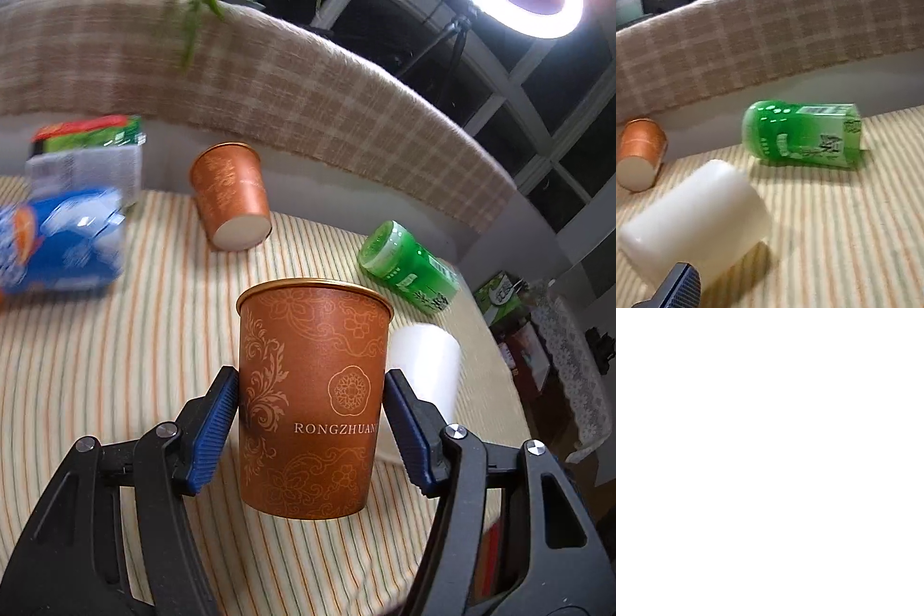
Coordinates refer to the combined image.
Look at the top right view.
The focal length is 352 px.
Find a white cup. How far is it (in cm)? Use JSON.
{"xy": [695, 216], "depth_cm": 21.6}
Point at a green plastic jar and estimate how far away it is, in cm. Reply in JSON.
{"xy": [806, 135], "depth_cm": 33.7}
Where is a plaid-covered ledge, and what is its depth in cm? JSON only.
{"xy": [763, 23], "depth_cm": 41.8}
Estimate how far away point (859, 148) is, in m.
0.358
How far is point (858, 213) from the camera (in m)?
0.283
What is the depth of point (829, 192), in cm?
32.0
